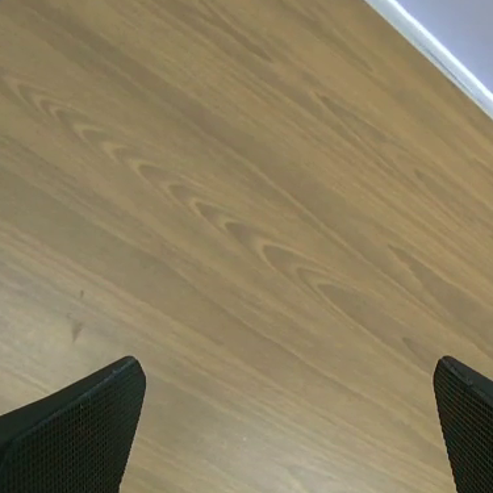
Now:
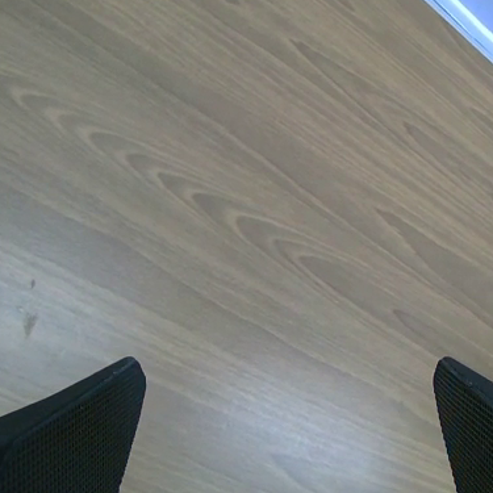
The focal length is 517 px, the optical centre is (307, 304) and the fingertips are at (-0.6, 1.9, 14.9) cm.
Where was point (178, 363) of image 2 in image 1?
[206, 374]
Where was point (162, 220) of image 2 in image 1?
[198, 244]
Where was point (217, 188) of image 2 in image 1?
[247, 219]
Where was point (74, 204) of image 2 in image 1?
[122, 225]
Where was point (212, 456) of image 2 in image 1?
[232, 463]
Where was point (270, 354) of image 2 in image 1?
[289, 371]
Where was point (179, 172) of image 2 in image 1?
[214, 203]
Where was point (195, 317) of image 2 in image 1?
[223, 333]
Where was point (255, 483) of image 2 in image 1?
[272, 492]
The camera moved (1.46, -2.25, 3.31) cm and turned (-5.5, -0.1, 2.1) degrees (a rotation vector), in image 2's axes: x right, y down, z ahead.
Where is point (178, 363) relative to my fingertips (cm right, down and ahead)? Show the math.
Match in image 1: (206, 374)
Lens distortion: small
Corrected for the turn = (206, 374) rotated by (5.5, 0.1, -2.1) degrees = (210, 328)
Disparity in y = 328 - 363 = -35 px
Pixels from centre = 328 - 304 = 24 px
Depth = (focal length · move down - pixels from centre · move ahead) / disparity = (517 · (-2.25) - 24 · 3.31) / (-35) = (-1163.25 - 79.44) / (-35) = -1242.69 / (-35) = 35.5 cm
Right of the camera = (x - centre x) · depth / focal length = (178 - 307) · 35.5 / 517 = -8.9 cm
Down from the camera = (y - centre y) · depth / focal length = (363 - 304) · 35.5 / 517 = 4.1 cm
From the fingertips = (right, down, depth) - fingertips = (-8.9, 4.1, 35.5) - (-0.6, 1.9, 14.9) = (-8.3, 2.2, 20.6) cm
Would the fingertips close on that exact spot? no
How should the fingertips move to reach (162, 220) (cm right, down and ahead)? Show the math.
Match in image 1: (198, 244)
Lens distortion: small
Corrected for the turn = (198, 244) rotated by (5.5, 0.1, -2.1) degrees = (194, 197)
Disparity in x = 194 - 162 = 32 px
Pixels from centre = 194 - 307 = -113 px
Depth = (focal length · move right - pixels from centre · move ahead) / disparity = (517 · 1.46 - (-113) · 3.31) / 32 = (754.82 - (-374.03)) / 32 = 1128.85 / 32 = 35.3 cm
Right of the camera = (x - centre x) · depth / focal length = (162 - 307) · 35.3 / 517 = -9.9 cm
Down from the camera = (y - centre y) · depth / focal length = (220 - 304) · 35.3 / 517 = -5.7 cm
From the fingertips = (right, down, depth) - fingertips = (-9.9, -5.7, 35.3) - (-0.6, 1.9, 14.9) = (-9.3, -7.6, 20.4) cm
Would the fingertips close on that exact spot? no
